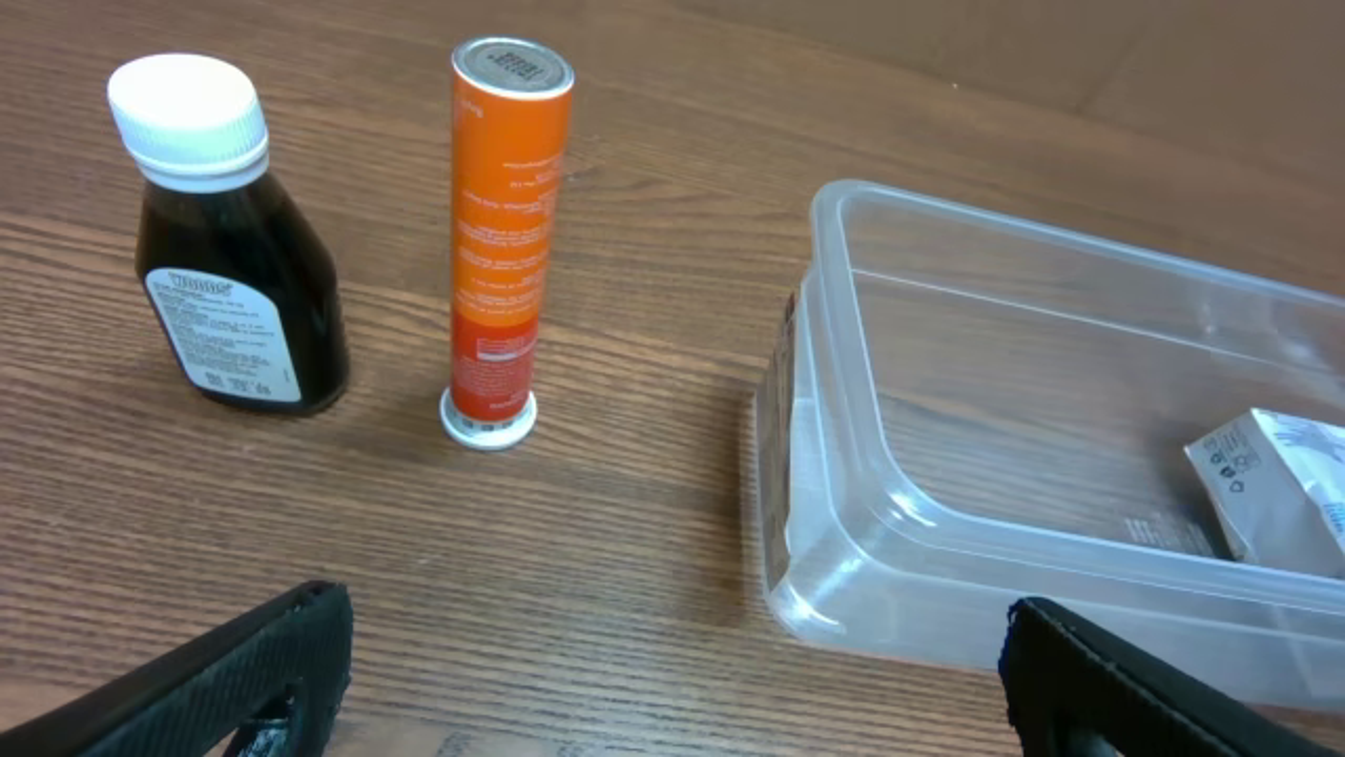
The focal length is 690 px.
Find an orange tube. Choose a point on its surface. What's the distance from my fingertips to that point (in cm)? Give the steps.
Where the fingertips would meet: pixel (668, 622), depth ~ 9.5 cm
Orange tube: pixel (511, 76), depth ~ 15.0 cm
Forward = object depth - fingertip depth = 15.0 - 9.5 = 5.5 cm
Right of the fingertips ~ -3.5 cm
Down from the fingertips ~ -10.1 cm
Distance = sqrt(forward**2 + right**2 + down**2) = sqrt(5.5**2 + (-3.5)**2 + (-10.1)**2) = 12.0 cm
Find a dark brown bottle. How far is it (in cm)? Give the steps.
Location: (236, 272)
Edge pixels: (139, 60), (300, 412)
Size in pixels = sqrt((300 - 139)**2 + (412 - 60)**2) = 387 px
Actual size ~ 10.9 cm
Distance from the camera = focal length * actual size / size in pixels = 690 * 10.9 / 387 = 19.4 cm
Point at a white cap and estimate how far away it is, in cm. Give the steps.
Location: (179, 95)
Edge pixels: (172, 52), (207, 191)
Size in pixels = sqrt((207 - 172)**2 + (191 - 52)**2) = 143 px
Actual size ~ 3.5 cm
Distance from the camera = focal length * actual size / size in pixels = 690 * 3.5 / 143 = 16.9 cm
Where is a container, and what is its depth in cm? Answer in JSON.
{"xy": [1016, 354], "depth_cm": 28.2}
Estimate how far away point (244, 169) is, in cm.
16.8
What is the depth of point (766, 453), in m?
0.265
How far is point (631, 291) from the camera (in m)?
0.314
